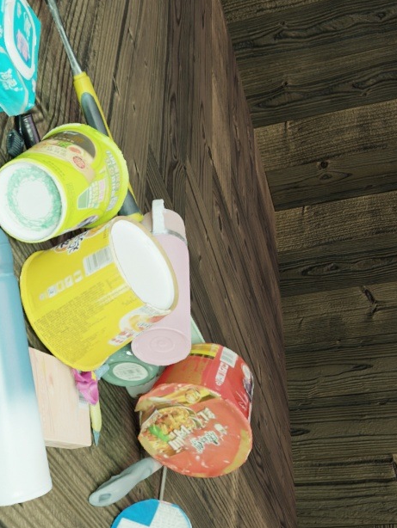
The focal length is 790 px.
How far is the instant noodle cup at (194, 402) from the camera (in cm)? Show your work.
Edge pixels: (194, 344), (194, 477)
Physical size across the line of sight ≈ 15.8 cm
Apparent size = 477 - 344 = 133 px
Depth = focal length * physical size / apparent size = 790 * 15.8 / 133 = 93.8 cm
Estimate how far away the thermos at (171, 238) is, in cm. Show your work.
Edge pixels: (162, 200), (148, 364)
Physical size across the line of sight ≈ 18.9 cm
Apparent size = sqrt((162 - 148)^2 + (364 - 200)^2) = 165 px
Depth = focal length * physical size / apparent size = 790 * 18.9 / 165 = 90.5 cm
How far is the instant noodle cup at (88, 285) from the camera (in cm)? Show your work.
Edge pixels: (35, 334), (158, 241)
Physical size across the line of sight ≈ 15.5 cm
Apparent size = sqrt((158 - 35)^2 + (334 - 241)^2) = 154 px
Depth = focal length * physical size / apparent size = 790 * 15.5 / 154 = 79.5 cm
